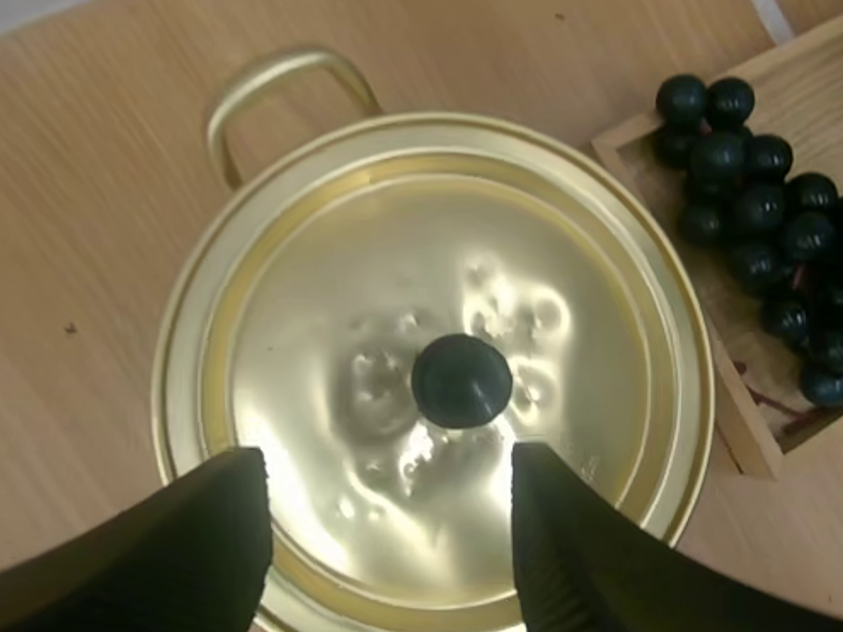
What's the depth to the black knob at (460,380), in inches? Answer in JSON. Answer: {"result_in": 6.9}
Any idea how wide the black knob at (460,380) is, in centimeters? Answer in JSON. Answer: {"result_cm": 2.7}
